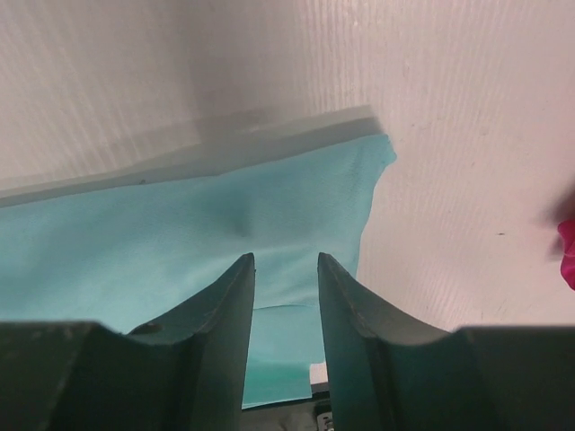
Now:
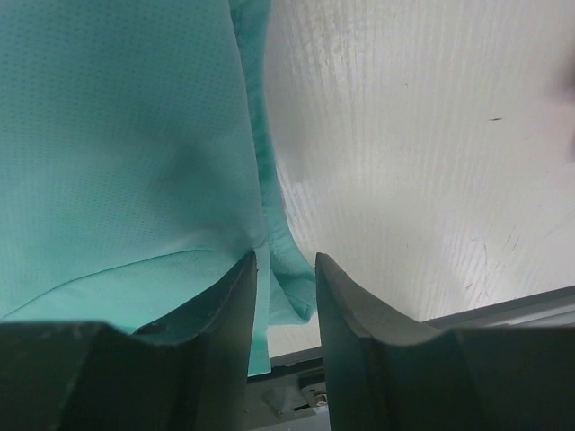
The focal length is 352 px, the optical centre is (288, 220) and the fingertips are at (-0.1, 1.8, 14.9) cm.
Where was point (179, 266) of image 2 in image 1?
[283, 314]
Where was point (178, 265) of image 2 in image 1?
[282, 314]
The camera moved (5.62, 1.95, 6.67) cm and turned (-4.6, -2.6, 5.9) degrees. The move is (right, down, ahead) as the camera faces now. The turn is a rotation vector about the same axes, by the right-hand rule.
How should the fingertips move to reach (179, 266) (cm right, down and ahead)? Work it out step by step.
Match in image 1: (283, 314)
Lens distortion: small
Corrected for the turn = (283, 314) rotated by (4.6, 2.6, -5.9) degrees = (307, 284)
Disparity in x = 307 − 179 = 128 px
Pixels from centre = 307 − 288 = 19 px
Depth = (focal length × move right − pixels from centre × move ahead) ÷ disparity = (352 × 5.62 − 19 × 6.67) ÷ 128 = (1978.24 − 126.73) ÷ 128 = 1851.51 ÷ 128 = 14.5 cm
Right of the camera = (x − centre x) × depth ÷ focal length = (179 − 288) × 14.5 ÷ 352 = -4.5 cm
Down from the camera = (y − centre y) × depth ÷ focal length = (266 − 220) × 14.5 ÷ 352 = 1.9 cm
Offset = (right, down, depth) − fingertips = (-4.5, 1.9, 14.5) − (-0.1, 1.8, 14.9) = (-4.4, 0.1, -0.4) cm
Between the fingers? maybe
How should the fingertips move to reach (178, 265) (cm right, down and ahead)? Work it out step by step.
Match in image 1: (282, 314)
Lens distortion: small
Corrected for the turn = (282, 314) rotated by (4.6, 2.6, -5.9) degrees = (306, 284)
Disparity in x = 306 − 178 = 128 px
Pixels from centre = 306 − 288 = 18 px
Depth = (focal length × move right − pixels from centre × move ahead) ÷ disparity = (352 × 5.62 − 18 × 6.67) ÷ 128 = (1978.24 − 120.06) ÷ 128 = 1858.18 ÷ 128 = 14.5 cm
Right of the camera = (x − centre x) × depth ÷ focal length = (178 − 288) × 14.5 ÷ 352 = -4.5 cm
Down from the camera = (y − centre y) × depth ÷ focal length = (265 − 220) × 14.5 ÷ 352 = 1.9 cm
Offset = (right, down, depth) − fingertips = (-4.5, 1.9, 14.5) − (-0.1, 1.8, 14.9) = (-4.4, 0.1, -0.4) cm
Between the fingers? maybe
